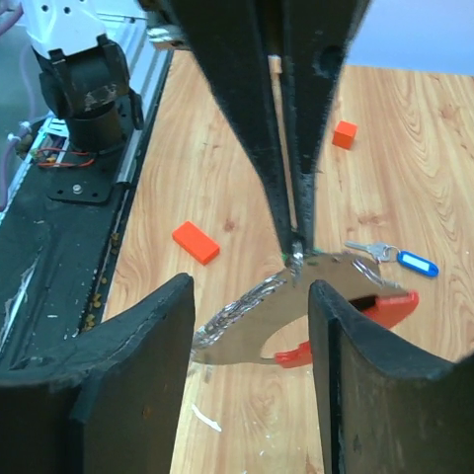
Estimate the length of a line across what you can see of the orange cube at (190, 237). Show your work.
Actual span ≈ 5.3 cm
Opposite edges: (178, 227), (213, 257)
Span in pixels = sqrt((213 - 178)^2 + (257 - 227)^2) = 46 px
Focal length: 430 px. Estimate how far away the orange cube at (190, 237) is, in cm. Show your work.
Depth = focal length * actual span / span in pixels = 430 * 5.3 / 46 = 49.5 cm
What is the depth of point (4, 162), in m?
0.51
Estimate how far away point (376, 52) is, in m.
0.75
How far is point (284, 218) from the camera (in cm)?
15.3
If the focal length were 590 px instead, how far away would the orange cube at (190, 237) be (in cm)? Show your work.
Depth = focal length * actual span / span in pixels = 590 * 5.3 / 46 = 68.0 cm
